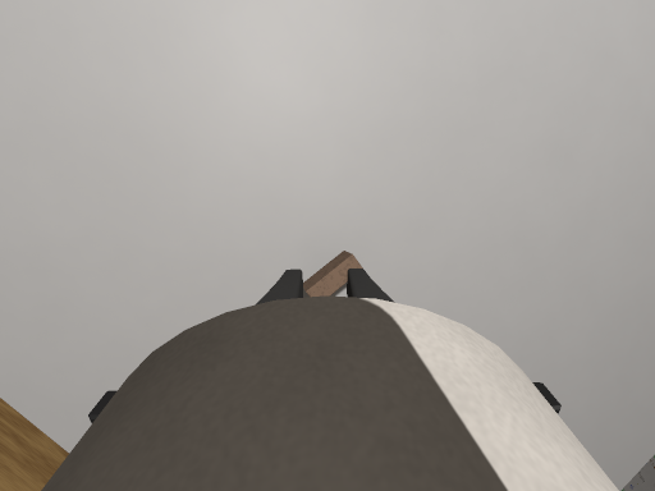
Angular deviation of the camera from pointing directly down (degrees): 14°
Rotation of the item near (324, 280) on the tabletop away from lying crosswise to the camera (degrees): 37°
